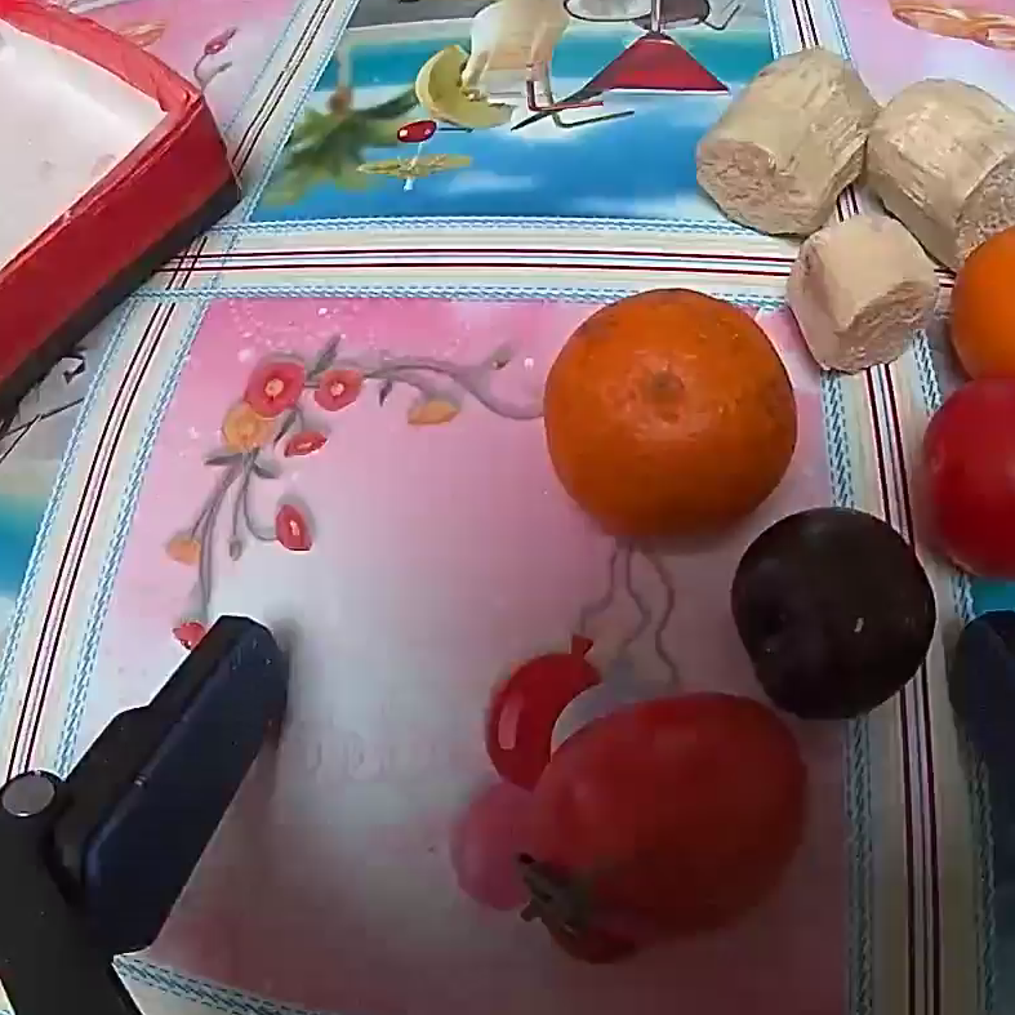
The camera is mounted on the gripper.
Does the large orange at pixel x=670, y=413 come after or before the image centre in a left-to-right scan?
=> after
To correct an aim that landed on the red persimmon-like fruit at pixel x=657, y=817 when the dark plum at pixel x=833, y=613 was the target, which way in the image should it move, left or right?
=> right
